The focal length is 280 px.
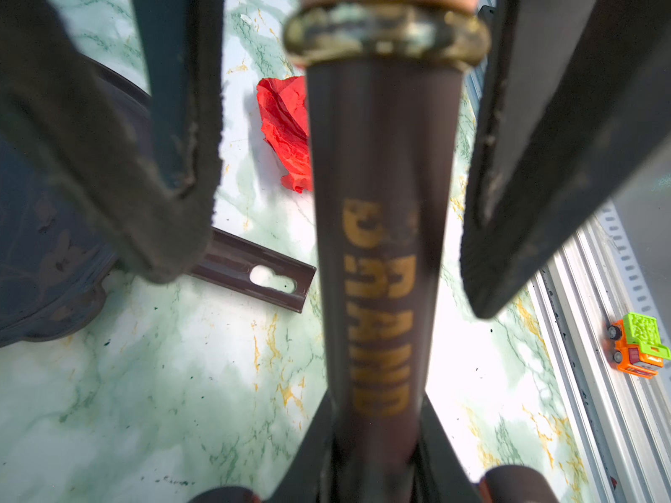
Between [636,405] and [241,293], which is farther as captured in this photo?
[636,405]

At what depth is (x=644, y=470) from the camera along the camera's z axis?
0.739 feet

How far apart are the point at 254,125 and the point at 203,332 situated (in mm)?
142

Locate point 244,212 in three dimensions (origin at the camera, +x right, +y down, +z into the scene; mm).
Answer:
(-61, -27, 206)

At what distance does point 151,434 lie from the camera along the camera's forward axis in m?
0.170

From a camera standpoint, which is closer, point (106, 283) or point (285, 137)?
point (106, 283)

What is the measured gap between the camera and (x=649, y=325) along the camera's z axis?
229 mm

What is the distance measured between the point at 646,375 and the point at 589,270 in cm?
9.9

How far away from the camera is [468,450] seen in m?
0.199

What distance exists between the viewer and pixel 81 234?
18.1 centimetres

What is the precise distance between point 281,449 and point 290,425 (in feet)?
0.039

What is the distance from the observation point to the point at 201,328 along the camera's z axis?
185 millimetres

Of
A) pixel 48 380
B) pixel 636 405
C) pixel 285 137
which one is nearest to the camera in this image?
pixel 48 380

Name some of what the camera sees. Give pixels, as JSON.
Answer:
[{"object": "hand brush", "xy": [380, 261]}]

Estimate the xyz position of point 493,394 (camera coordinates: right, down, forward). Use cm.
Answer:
(12.5, 10.5, 21.2)

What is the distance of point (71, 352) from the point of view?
172 mm

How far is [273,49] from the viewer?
0.243m

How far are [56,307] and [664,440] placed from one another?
475mm
